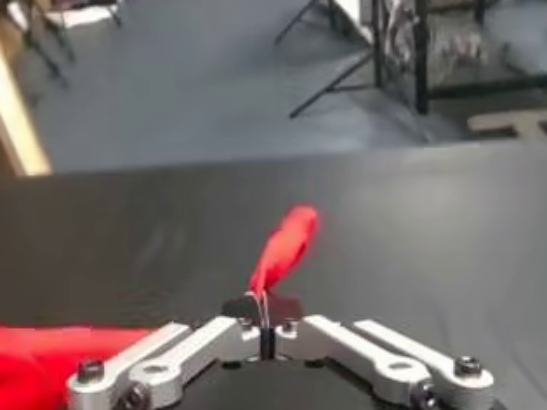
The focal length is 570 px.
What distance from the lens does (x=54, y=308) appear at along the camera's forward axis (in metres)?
0.367

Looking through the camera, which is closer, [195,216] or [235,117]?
[195,216]

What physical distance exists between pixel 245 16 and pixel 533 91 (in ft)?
6.956

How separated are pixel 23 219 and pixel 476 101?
2051 millimetres

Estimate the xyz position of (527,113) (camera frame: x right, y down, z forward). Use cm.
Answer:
(89.4, -32.5, 207.1)

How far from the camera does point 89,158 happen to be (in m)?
2.402

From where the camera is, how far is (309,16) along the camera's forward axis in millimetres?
3538

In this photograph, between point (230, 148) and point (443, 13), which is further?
point (443, 13)

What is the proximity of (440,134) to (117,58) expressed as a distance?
221.4 cm

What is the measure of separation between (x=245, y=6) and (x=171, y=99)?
157.1cm

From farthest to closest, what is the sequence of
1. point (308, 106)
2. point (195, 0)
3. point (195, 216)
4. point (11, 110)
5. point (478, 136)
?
point (195, 0)
point (308, 106)
point (478, 136)
point (11, 110)
point (195, 216)

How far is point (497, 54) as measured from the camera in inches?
102.59

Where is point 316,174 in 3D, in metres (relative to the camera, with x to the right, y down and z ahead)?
(0.033, -0.024, 0.454)

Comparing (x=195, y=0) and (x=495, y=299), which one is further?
(x=195, y=0)

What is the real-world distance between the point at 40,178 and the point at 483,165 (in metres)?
0.379

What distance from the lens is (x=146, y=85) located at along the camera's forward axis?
9.833ft

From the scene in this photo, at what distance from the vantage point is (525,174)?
1.358 ft

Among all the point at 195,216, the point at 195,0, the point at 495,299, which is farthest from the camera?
the point at 195,0

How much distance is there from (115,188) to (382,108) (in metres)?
1.954

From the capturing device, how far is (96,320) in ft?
1.158

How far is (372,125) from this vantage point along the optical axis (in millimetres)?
2202

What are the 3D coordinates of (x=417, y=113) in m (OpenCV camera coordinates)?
(0.546, -0.351, 2.215)

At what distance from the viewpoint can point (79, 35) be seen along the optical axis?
4.023 metres
